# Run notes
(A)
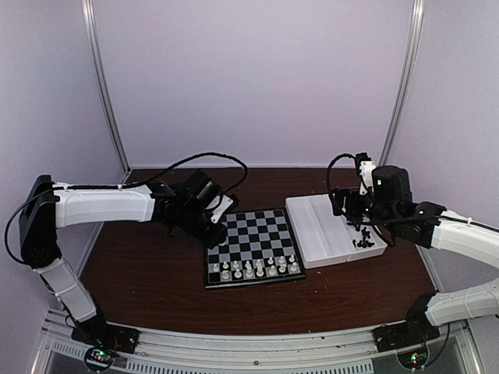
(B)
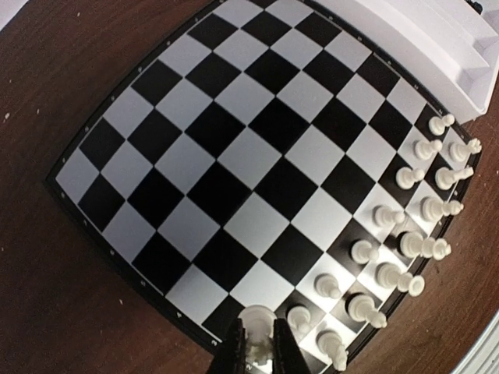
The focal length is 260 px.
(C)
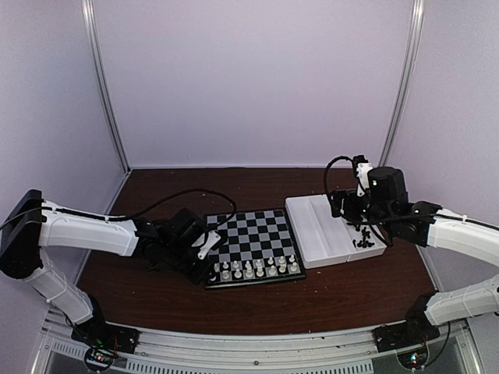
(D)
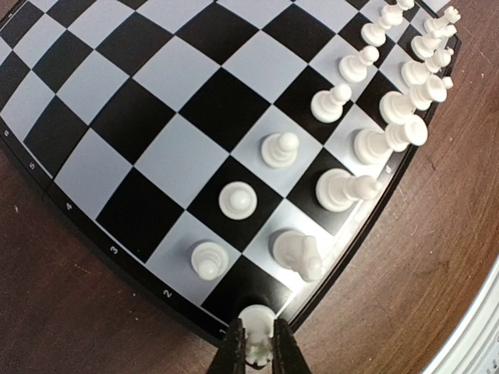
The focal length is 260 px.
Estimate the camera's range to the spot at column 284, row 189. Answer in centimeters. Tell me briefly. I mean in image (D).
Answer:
The spot at column 284, row 189 lies at roughly 11.8 cm from the camera.
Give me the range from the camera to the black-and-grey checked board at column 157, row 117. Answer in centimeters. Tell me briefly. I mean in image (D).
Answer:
The camera is separated from the black-and-grey checked board at column 157, row 117 by 11.2 cm.
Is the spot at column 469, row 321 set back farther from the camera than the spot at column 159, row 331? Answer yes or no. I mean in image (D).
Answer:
Yes.
